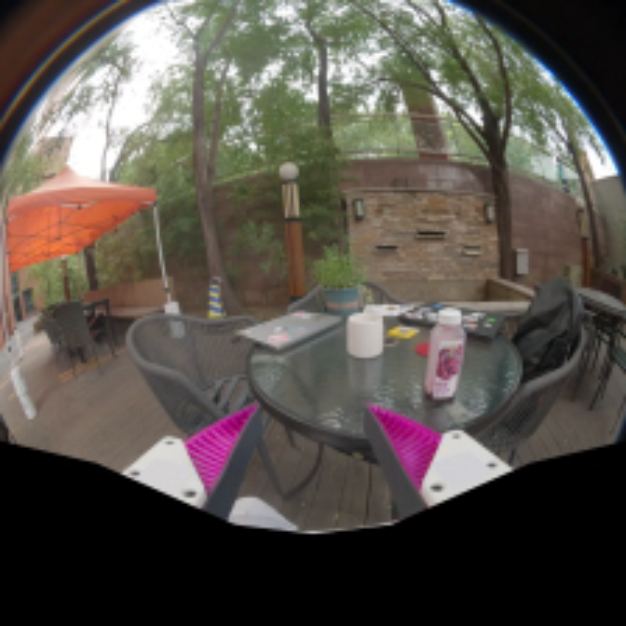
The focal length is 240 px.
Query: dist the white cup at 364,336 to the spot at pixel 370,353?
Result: roughly 0.047 metres
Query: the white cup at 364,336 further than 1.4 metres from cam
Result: no
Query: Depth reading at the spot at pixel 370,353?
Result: roughly 0.590 metres
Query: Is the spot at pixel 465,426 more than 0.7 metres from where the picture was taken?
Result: no
